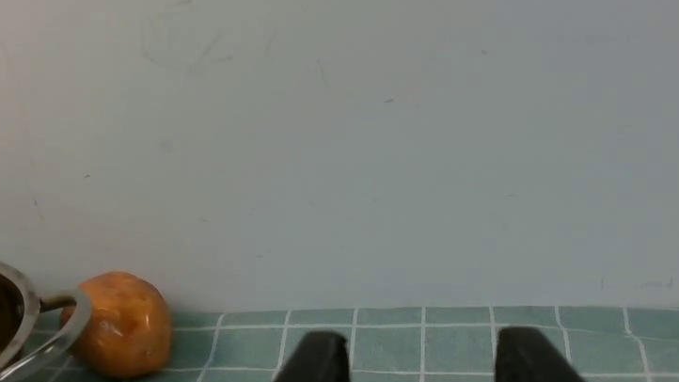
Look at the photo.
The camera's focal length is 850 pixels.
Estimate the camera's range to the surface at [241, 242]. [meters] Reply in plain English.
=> The camera sees the surface at [241, 242] at a depth of 0.624 meters.
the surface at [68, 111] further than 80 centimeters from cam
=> no
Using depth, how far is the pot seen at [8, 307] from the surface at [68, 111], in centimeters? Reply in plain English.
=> As the crow flies, the pot seen at [8, 307] to the surface at [68, 111] is 14.1 centimeters.
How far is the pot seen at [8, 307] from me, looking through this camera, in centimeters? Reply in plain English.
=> The z-distance from the camera to the pot seen at [8, 307] is 54.2 centimeters.
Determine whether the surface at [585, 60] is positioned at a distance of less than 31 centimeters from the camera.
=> no
